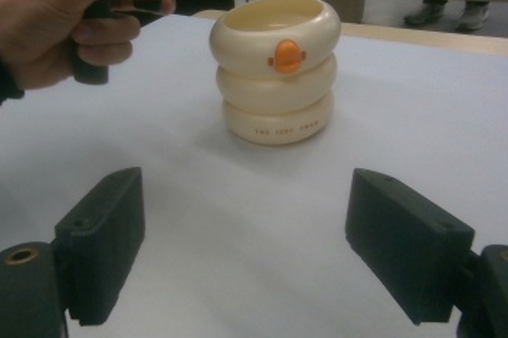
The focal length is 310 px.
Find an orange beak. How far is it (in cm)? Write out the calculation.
Location: (285, 55)
Opposite edges: (280, 70), (294, 42)
Apparent span = sqrt((294 - 280)^2 + (70 - 42)^2) = 31 px
True span ≈ 2.1 cm
Depth = focal length * true span / apparent span = 310 * 2.1 / 31 = 21.0 cm
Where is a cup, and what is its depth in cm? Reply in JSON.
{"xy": [277, 72], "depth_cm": 22.7}
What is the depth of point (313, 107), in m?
0.259
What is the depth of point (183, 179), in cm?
27.1
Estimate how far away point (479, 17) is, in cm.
180.0
